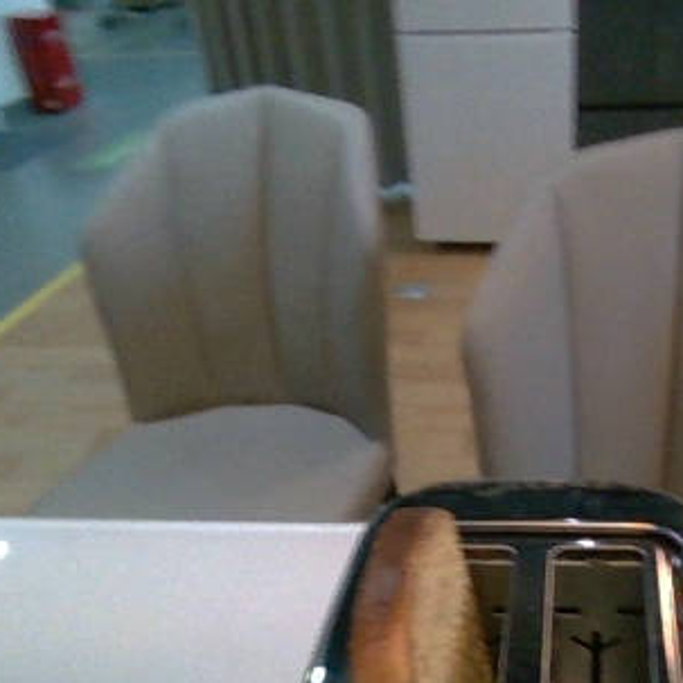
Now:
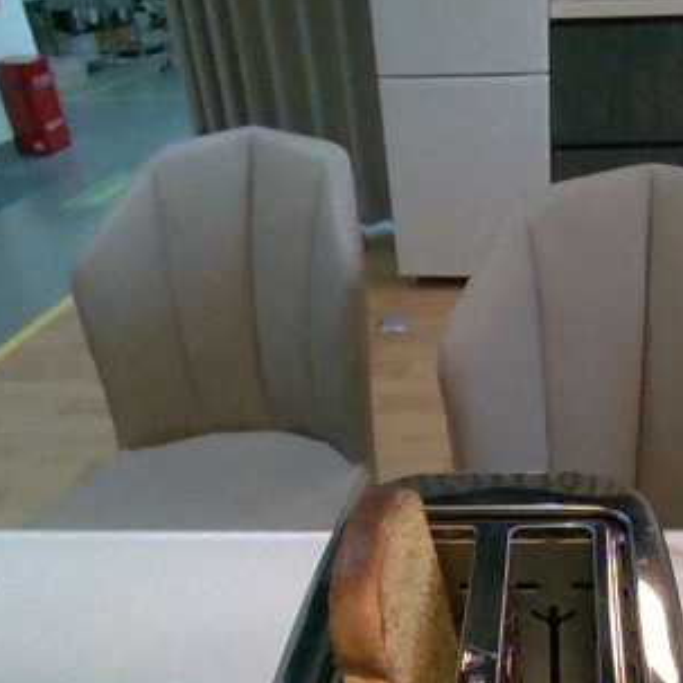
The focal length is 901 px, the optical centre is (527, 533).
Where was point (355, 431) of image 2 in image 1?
[372, 407]
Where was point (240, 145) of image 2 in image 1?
[254, 106]
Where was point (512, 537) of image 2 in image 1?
[553, 558]
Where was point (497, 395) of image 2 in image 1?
[522, 374]
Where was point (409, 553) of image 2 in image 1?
[440, 584]
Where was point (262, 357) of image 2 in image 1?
[278, 328]
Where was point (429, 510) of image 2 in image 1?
[461, 527]
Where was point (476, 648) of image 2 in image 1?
out of view
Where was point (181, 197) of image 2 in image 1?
[193, 160]
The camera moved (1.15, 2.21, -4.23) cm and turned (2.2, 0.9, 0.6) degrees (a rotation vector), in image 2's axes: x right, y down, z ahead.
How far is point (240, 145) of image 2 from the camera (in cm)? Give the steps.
Same point in image 1: (254, 106)
Lens distortion: small
Corrected for the turn = (254, 106) rotated by (-2.2, -0.9, -0.6) degrees = (239, 149)
Shift in y = 149 − 145 = 4 px, too small to triangulate
Estimated depth ≈ 131.7 cm
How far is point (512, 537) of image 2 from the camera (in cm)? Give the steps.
Same point in image 1: (553, 558)
Lens distortion: small
Corrected for the turn = (553, 558) rotated by (-2.2, -0.9, -0.6) degrees = (539, 592)
Shift in y = 592 − 537 = 55 px
Pixels from centre = 592 − 533 = 59 px
Depth = (focal length × move down − pixels from centre × move ahead) / shift = (901 × 2.21 − 59 × (-4.23)) / 55 = (1991.21 − (-249.57)) / 55 = 2240.78 / 55 = 40.7 cm
